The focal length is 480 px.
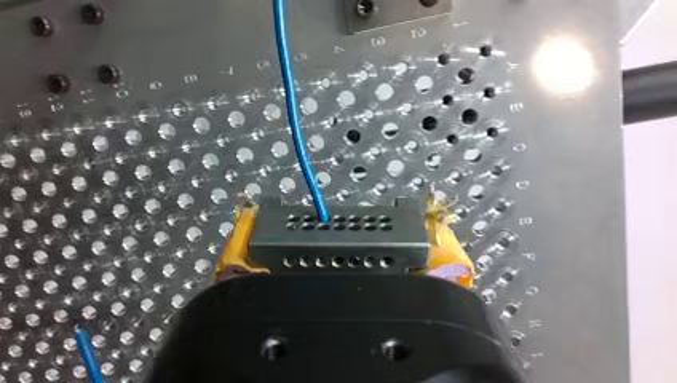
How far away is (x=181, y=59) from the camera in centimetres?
25.3

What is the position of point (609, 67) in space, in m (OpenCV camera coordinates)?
(0.131, -0.062, 0.231)

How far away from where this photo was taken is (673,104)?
0.26 m

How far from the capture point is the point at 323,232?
0.12 meters

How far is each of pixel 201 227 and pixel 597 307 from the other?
225 millimetres

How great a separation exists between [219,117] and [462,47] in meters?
0.13

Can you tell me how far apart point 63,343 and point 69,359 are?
0.01m

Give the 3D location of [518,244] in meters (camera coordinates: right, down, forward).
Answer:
(0.097, 0.026, 0.258)

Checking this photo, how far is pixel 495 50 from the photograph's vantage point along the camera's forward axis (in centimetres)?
23.4

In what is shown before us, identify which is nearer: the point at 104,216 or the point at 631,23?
the point at 631,23

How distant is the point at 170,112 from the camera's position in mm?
261

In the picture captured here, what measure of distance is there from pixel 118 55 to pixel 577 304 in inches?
11.08

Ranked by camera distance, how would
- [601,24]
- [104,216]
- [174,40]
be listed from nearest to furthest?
[601,24]
[174,40]
[104,216]

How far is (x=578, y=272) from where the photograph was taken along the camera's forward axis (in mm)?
258

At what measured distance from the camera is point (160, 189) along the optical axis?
0.897 feet

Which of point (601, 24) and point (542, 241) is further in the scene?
point (542, 241)

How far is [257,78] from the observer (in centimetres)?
25.1

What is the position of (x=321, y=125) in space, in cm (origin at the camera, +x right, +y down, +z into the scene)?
(-0.8, -3.8, 25.3)

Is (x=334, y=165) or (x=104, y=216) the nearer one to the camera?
(x=334, y=165)

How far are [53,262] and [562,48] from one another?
30.9 cm

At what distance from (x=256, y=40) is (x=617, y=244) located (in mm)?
216

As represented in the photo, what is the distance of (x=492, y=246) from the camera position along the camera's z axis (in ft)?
0.85

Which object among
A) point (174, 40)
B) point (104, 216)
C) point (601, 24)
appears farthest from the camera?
point (104, 216)
